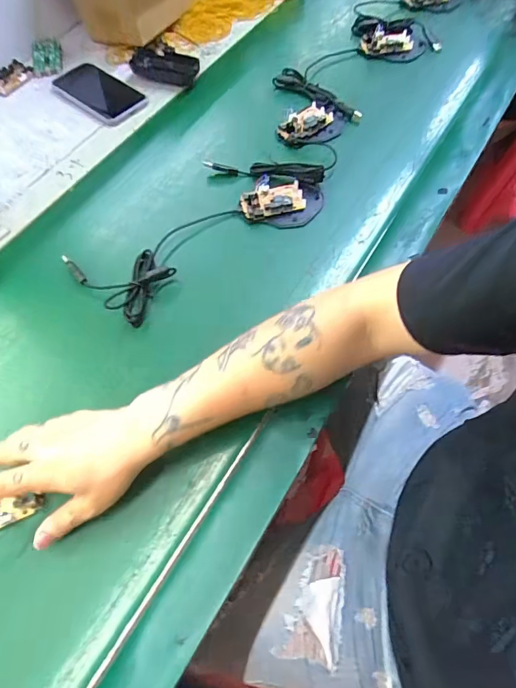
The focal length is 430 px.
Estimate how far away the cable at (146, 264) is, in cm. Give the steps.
Opposite edges: (61, 261), (240, 213)
True size ≈ 22.6 cm
Size in pixels = √((240 - 61)² + (261 - 213)²) = 185 px
Depth = focal length × true size / size in pixels = 430 × 22.6 / 185 = 52.5 cm
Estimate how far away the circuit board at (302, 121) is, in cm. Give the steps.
Opposite edges: (279, 136), (331, 110)
True size ≈ 8.3 cm
Size in pixels = √((331 - 279)² + (136 - 110)²) = 58 px
Depth = focal length × true size / size in pixels = 430 × 8.3 / 58 = 61.5 cm
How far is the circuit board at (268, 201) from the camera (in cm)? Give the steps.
Opposite edges: (239, 207), (303, 191)
True size ≈ 8.4 cm
Size in pixels = √((303 - 239)² + (207 - 191)²) = 66 px
Depth = focal length × true size / size in pixels = 430 × 8.4 / 66 = 54.7 cm
